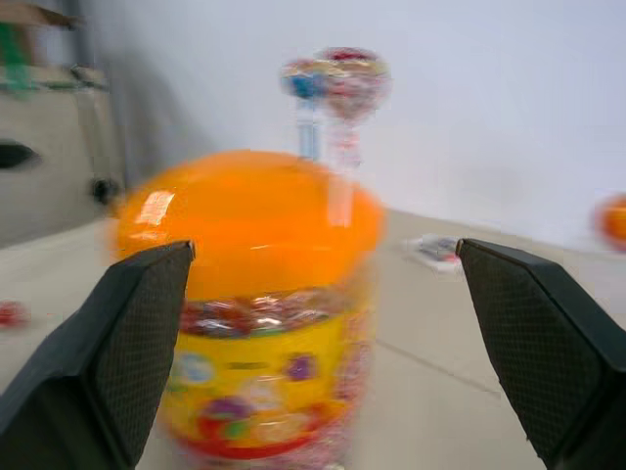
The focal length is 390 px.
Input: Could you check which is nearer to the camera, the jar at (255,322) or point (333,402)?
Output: the jar at (255,322)
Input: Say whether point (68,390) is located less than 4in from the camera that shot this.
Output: yes
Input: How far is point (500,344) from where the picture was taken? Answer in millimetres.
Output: 82mm
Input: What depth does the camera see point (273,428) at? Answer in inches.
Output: 7.0in
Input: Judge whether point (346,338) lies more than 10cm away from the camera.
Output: yes
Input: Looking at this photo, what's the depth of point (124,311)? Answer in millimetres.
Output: 64mm
